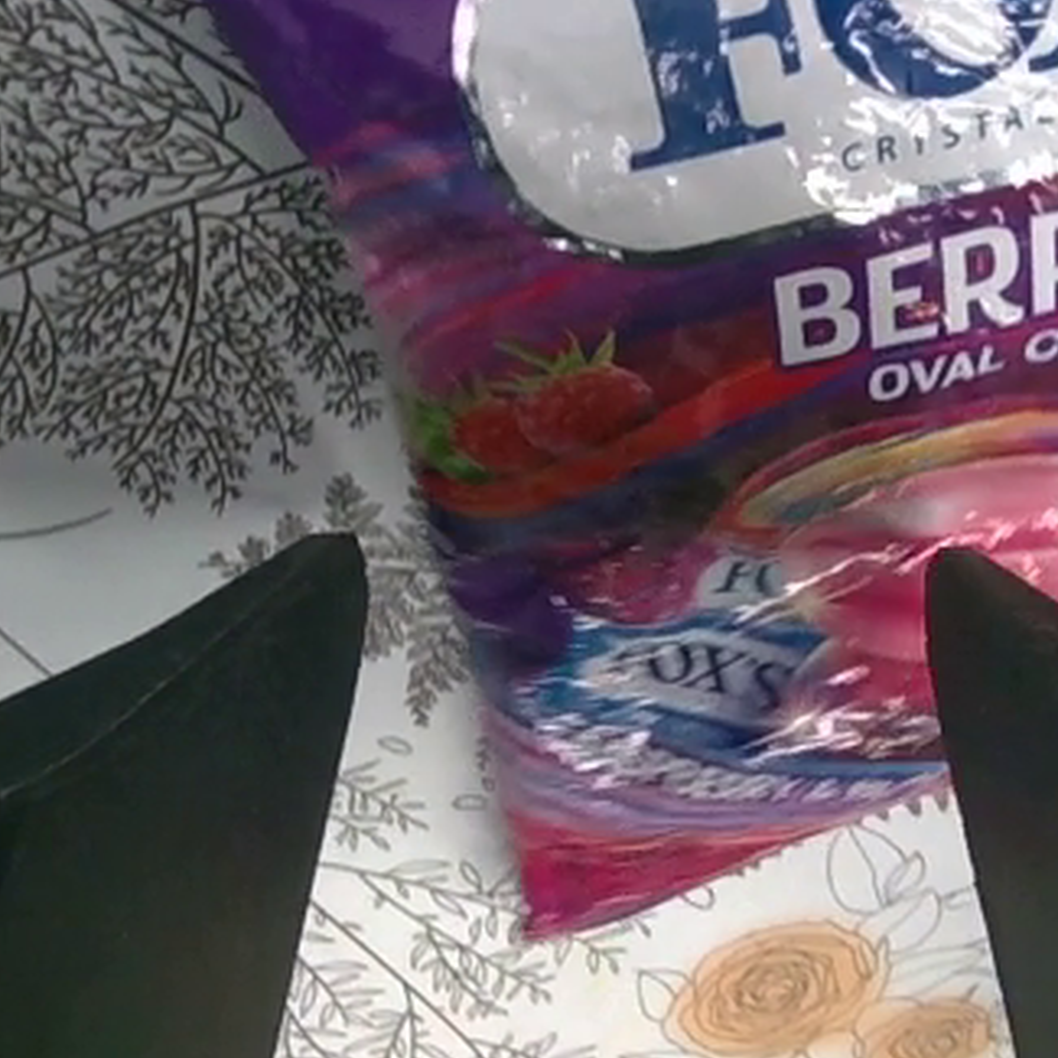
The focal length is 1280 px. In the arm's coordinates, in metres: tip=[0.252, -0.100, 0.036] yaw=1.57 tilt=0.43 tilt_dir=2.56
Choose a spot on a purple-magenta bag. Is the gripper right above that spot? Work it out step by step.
Purple-magenta bag: at (877, 73)
Where the gripper would land: (639, 573)
Offset right in the picture ≈ 0.018 m
Offset up in the picture ≈ 0.061 m
Picture right, in the arm's axes = (cos(yaw), sin(yaw)) = (cos(1.57), sin(1.57)) = (0.001, 1.000)
Picture up, in the arm's axes = (-sin(yaw), cos(yaw)) = (-1.000, 0.001)
Move = offset right × picture right + offset up × picture up = 0.018 × (0.001, 1.000) + 0.061 × (-1.000, 0.001) = (-0.061, 0.018) m
New position = tip + move = (0.252, -0.100) + (-0.061, 0.018) = (0.191, -0.082) m
Distance to move = √((-0.061)² + 0.018²) = 0.064 m
Lined up (within 0.02 m)? 0.064 ≥ 0.02, so no
